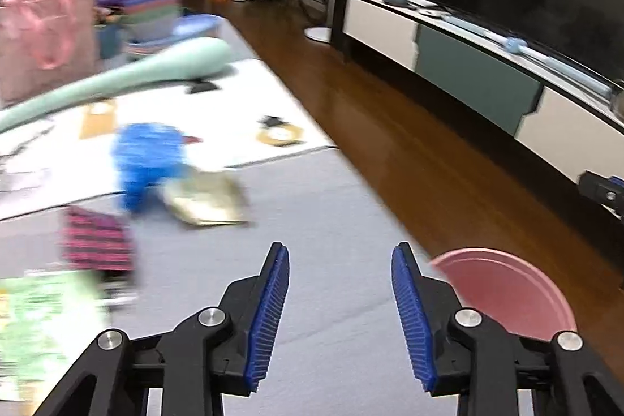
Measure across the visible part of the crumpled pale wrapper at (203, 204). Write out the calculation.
Real size ≈ 4.8 cm
Edge pixels: (202, 171), (205, 227)
Size in the image = √((205 − 202)² + (227 − 171)²) = 56 px
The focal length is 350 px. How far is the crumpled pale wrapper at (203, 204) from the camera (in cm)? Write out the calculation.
Depth = focal length × real size ÷ size in the image = 350 × 4.8 ÷ 56 = 30.0 cm
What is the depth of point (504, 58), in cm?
101.9
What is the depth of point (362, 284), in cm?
25.5
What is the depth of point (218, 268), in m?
0.248
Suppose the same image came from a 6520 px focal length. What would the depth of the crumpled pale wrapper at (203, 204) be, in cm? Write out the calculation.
Depth = focal length × real size ÷ size in the image = 6520 × 4.8 ÷ 56 = 558.9 cm
